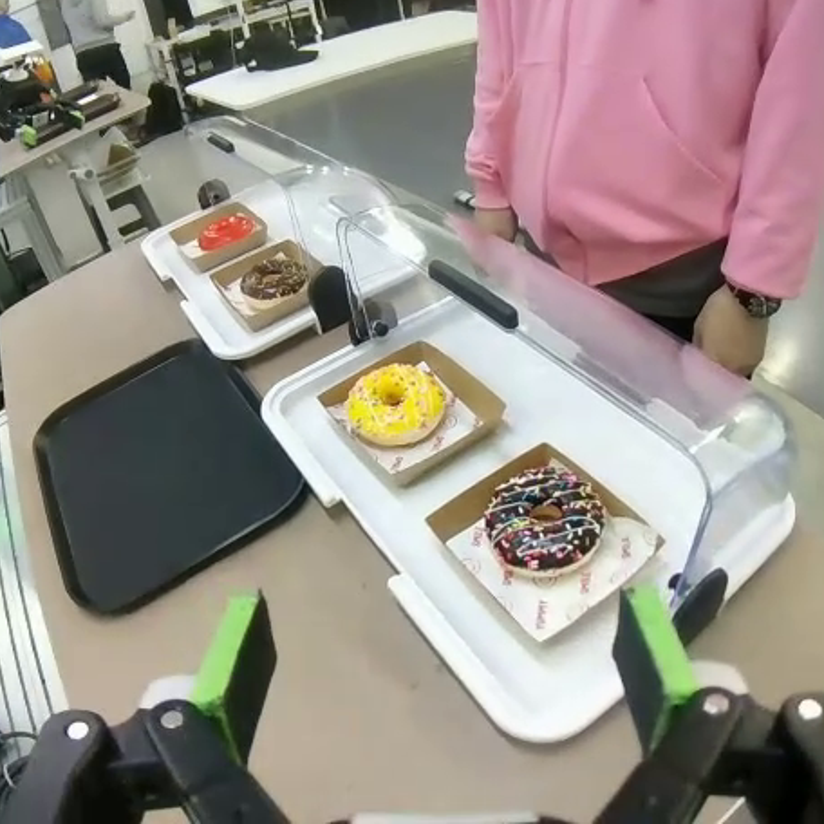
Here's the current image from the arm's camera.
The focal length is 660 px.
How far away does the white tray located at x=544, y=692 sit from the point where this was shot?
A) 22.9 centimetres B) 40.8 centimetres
B) 40.8 centimetres
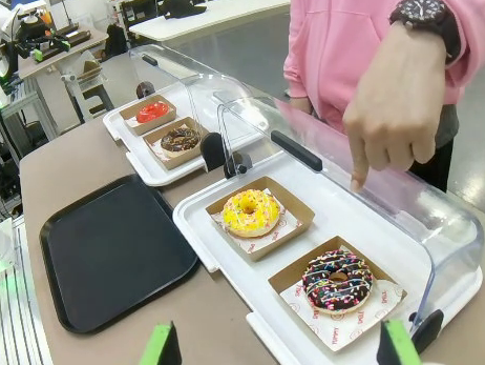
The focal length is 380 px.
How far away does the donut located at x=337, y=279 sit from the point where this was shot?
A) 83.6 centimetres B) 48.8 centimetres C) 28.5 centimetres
B) 48.8 centimetres
